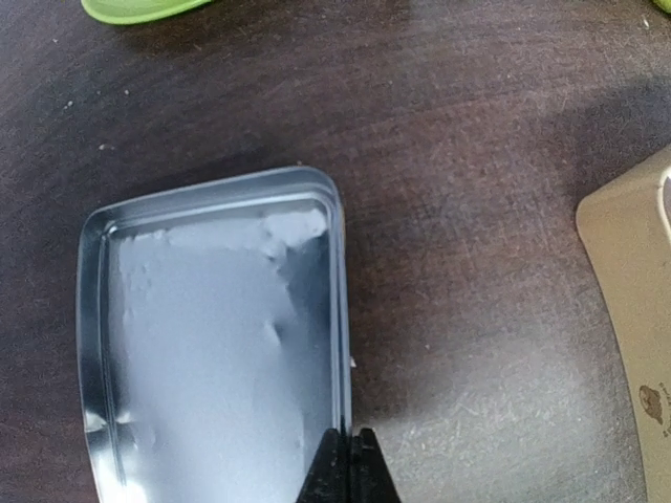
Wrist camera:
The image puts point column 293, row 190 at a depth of 126mm.
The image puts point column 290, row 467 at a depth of 123mm.
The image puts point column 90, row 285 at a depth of 133mm.
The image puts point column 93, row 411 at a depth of 130mm.
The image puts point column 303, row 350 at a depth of 125mm.
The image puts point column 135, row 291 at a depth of 133mm.
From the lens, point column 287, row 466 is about 123mm away.
